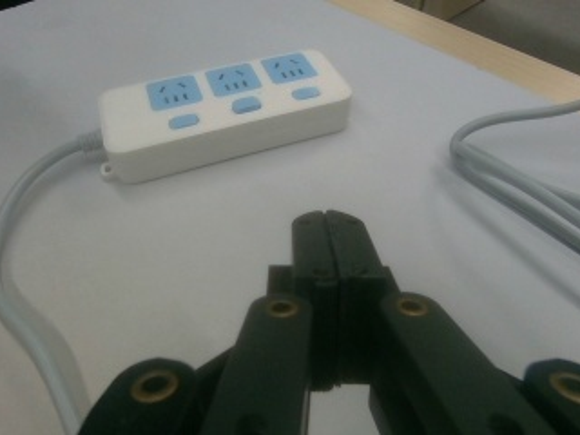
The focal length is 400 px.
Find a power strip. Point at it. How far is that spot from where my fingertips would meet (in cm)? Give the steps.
Where the fingertips would meet: at (320, 240), depth ~ 11.2 cm
Power strip: at (187, 122), depth ~ 25.0 cm
Ahead = object depth - fingertip depth = 25.0 - 11.2 = 13.8 cm
Right of the fingertips ~ -7.3 cm
Down from the fingertips ~ -6.7 cm
Straight-line distance = sqrt(ahead**2 + right**2 + down**2) = sqrt(13.8**2 + (-7.3)**2 + (-6.7)**2) = 17.0 cm
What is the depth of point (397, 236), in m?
0.234
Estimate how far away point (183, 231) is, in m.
0.234
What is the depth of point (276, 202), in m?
0.248
